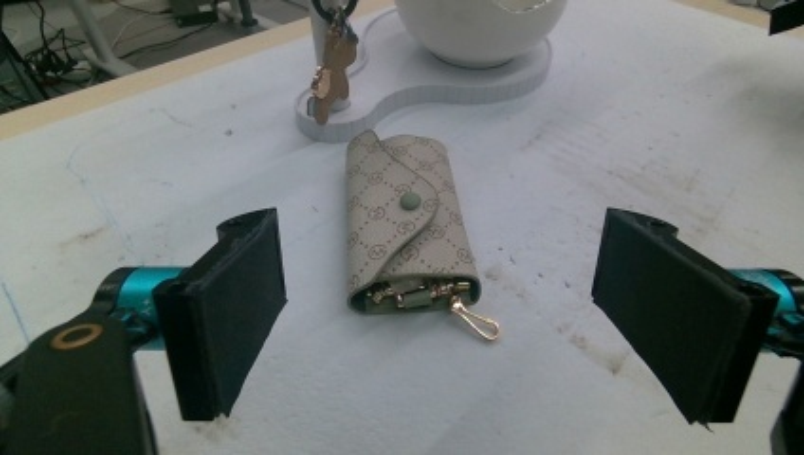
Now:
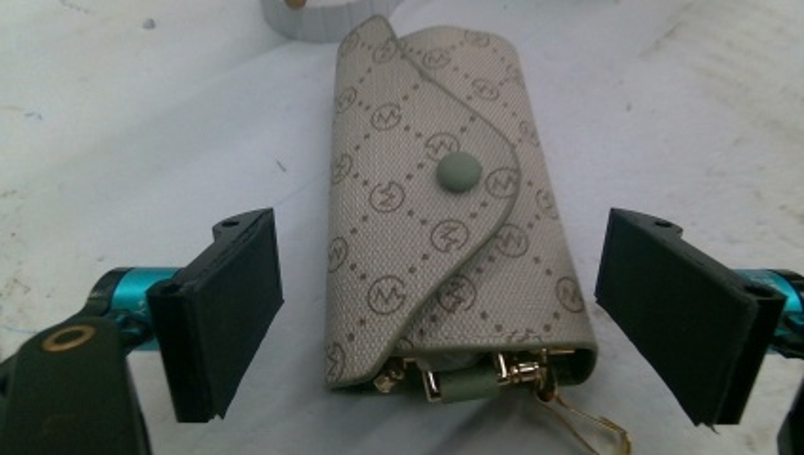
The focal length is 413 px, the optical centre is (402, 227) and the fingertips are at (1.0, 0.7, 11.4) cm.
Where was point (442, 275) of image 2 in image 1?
[402, 242]
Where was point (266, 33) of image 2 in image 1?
[301, 137]
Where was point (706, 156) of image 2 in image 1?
[552, 200]
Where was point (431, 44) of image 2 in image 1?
[397, 144]
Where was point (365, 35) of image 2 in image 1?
[363, 139]
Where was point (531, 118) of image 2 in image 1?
[451, 180]
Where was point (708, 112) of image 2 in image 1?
[555, 178]
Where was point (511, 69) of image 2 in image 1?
[440, 156]
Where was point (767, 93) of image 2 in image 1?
[588, 168]
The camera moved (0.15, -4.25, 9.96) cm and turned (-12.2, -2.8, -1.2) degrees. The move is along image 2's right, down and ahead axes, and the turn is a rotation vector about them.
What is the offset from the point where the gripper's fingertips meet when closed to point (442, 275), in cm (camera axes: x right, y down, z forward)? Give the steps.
Match in image 1: (402, 242)
Lens distortion: small
With the camera's turn undone = (402, 242) rotated by (12.2, 2.8, 1.2) degrees = (423, 153)
Shift in y = 153 - 275 = -122 px
Pixels from centre = 153 - 227 = -74 px
Depth = (focal length · move down - pixels from centre · move ahead) / shift = (413 · (-4.25) - (-74) · 9.96) / (-122) = (-1755.25 - (-737.04)) / (-122) = -1018.21 / (-122) = 8.3 cm
Right of the camera = (x - centre x) · depth / focal length = (442 - 402) · 8.3 / 413 = 0.8 cm
Down from the camera = (y - centre y) · depth / focal length = (275 - 227) · 8.3 / 413 = 1.0 cm
From the fingertips = (right, down, depth) - fingertips = (0.8, 1.0, 8.3) - (1.0, 0.7, 11.4) = (-0.2, 0.3, -3.1) cm
Is that point where the fingertips would close? maybe
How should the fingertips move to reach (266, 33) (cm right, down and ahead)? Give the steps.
Match in image 1: (301, 137)
Lens distortion: small
With the camera's turn undone = (301, 137) rotated by (12.2, 2.8, 1.2) degrees = (319, 38)
Shift in x = 319 - 266 = 53 px
Pixels from centre = 319 - 402 = -83 px
Depth = (focal length · move right - pixels from centre · move ahead) / shift = (413 · 0.15 - (-83) · 9.96) / 53 = (61.95 - (-826.68)) / 53 = 888.63 / 53 = 16.8 cm
Right of the camera = (x - centre x) · depth / focal length = (266 - 402) · 16.8 / 413 = -5.5 cm
Down from the camera = (y - centre y) · depth / focal length = (33 - 227) · 16.8 / 413 = -7.9 cm
From the fingertips = (right, down, depth) - fingertips = (-5.5, -7.9, 16.8) - (1.0, 0.7, 11.4) = (-6.5, -8.6, 5.4) cm
Is that point where the fingertips would close? no
